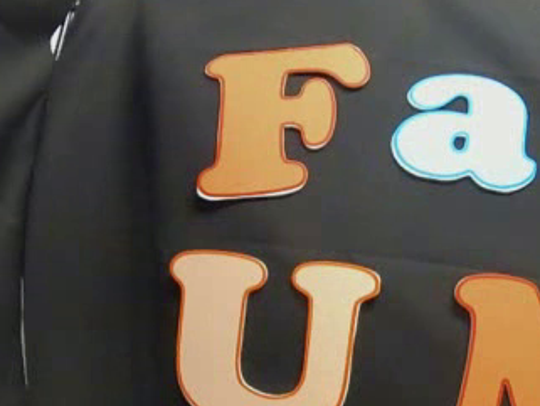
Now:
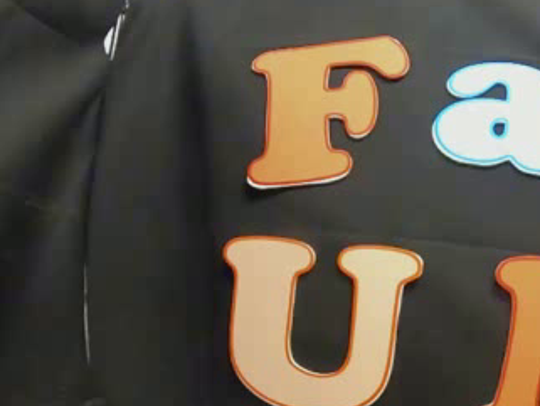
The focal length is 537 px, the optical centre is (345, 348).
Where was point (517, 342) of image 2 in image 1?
[475, 361]
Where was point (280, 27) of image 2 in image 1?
[237, 31]
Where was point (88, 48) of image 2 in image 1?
[33, 46]
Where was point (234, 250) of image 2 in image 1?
[181, 264]
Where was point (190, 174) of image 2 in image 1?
[136, 183]
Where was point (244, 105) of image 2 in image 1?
[196, 111]
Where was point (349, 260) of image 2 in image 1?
[303, 277]
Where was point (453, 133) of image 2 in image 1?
[412, 146]
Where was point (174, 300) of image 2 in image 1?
[115, 317]
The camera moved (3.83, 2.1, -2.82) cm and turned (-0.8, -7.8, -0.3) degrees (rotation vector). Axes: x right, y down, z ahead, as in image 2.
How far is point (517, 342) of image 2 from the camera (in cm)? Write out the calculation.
In image 1: (475, 361)
Lens distortion: too large to triangulate
Depth ~ 76.7 cm
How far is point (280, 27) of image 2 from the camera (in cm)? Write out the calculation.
In image 1: (237, 31)
Lens distortion: too large to triangulate
Depth ~ 81.4 cm
